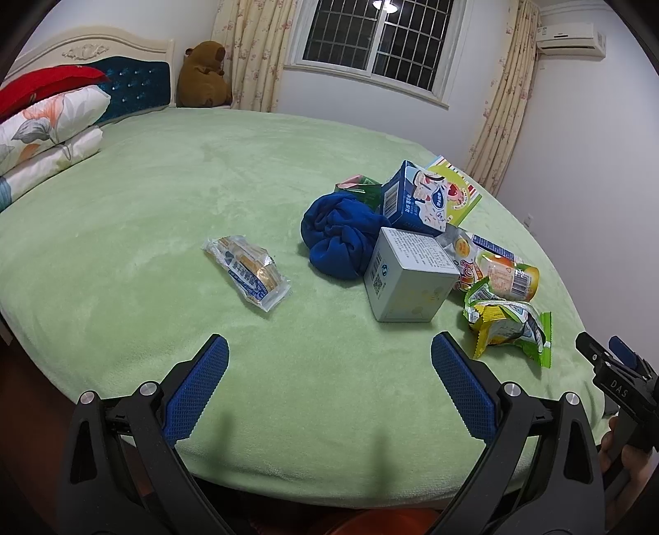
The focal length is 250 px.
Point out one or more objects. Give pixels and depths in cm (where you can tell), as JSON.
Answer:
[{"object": "green bed", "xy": [164, 214], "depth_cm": 30.2}, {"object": "clear snack wrapper", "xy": [247, 271]}, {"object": "grey box", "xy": [406, 277], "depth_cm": 19.1}]

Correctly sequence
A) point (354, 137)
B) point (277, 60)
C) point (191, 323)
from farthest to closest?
point (277, 60) → point (354, 137) → point (191, 323)

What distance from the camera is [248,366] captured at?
0.545ft

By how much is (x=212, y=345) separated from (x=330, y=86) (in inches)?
96.86

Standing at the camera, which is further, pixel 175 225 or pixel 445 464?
pixel 175 225

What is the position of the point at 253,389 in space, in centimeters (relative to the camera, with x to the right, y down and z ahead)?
(-5.1, 8.2, 15.3)

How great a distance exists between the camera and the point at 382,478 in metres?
0.12

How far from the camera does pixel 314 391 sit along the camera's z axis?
0.528 ft

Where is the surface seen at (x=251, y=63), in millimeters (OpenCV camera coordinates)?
(-709, -1854, 1651)

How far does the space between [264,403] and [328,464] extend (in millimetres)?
59

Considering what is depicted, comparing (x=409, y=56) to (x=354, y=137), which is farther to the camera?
(x=409, y=56)

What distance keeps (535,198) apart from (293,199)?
229.7cm

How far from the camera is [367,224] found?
0.23 metres

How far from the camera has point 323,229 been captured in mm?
257

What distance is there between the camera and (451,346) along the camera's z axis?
9.6cm

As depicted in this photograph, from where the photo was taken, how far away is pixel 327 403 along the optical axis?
15.6 centimetres

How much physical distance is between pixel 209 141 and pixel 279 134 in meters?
0.28

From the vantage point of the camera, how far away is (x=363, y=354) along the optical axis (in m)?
0.19
